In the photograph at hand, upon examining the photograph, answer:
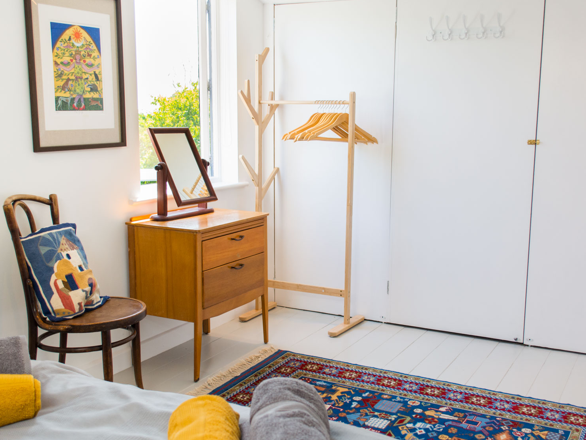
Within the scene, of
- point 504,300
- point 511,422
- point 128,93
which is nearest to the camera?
point 511,422

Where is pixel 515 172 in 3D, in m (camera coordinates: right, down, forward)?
(1.20, -0.26, 3.28)

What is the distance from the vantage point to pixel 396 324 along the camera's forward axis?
3.70 meters

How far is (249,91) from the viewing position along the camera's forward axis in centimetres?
369

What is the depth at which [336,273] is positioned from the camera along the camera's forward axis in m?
3.83

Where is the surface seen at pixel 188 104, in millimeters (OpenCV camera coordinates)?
(-596, -662, 3490)

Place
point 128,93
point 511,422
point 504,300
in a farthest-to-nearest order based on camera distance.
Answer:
point 504,300 > point 128,93 > point 511,422

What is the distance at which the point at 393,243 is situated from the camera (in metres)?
3.64

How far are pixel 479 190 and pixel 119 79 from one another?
1984 millimetres

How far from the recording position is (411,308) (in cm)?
364

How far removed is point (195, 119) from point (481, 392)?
214 centimetres

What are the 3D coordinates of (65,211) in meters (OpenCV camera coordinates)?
(-0.97, -0.04, 2.59)

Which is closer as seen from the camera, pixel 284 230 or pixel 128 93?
pixel 128 93

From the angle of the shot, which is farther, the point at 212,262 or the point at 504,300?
the point at 504,300

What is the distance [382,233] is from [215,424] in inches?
103

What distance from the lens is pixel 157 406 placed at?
4.75 ft

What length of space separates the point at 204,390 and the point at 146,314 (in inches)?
17.1

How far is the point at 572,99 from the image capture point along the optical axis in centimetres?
313

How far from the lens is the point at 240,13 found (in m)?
3.63

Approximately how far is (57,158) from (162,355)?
3.96ft

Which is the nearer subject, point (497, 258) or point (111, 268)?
point (111, 268)

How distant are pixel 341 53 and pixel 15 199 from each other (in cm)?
212

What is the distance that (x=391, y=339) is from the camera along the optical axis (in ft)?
11.3
